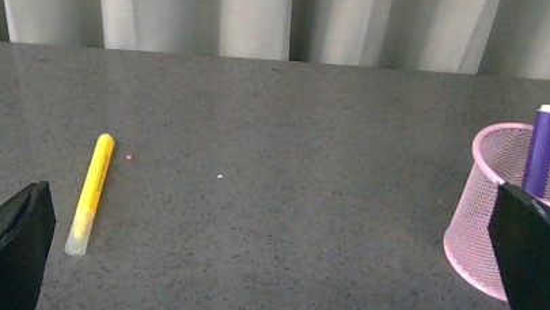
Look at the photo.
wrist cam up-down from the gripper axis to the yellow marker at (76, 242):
234 mm down
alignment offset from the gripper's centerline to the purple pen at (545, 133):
219 mm right, 142 mm down
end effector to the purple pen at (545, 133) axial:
230 mm
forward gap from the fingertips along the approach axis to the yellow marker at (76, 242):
220 mm
